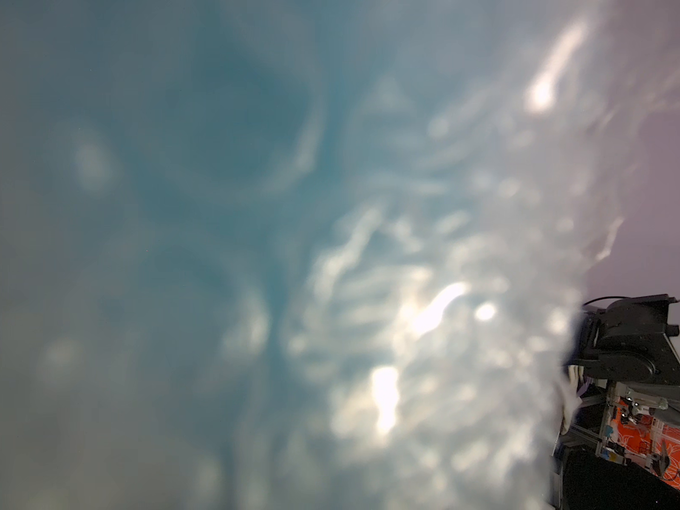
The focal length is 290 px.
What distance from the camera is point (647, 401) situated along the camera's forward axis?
294 mm

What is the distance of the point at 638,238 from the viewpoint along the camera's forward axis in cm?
49.7

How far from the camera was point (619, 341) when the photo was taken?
31.9cm

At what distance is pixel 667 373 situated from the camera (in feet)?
0.92

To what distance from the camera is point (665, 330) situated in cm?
28.6

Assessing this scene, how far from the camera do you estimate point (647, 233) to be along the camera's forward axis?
0.49 m

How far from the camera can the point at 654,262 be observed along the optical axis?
0.51 meters
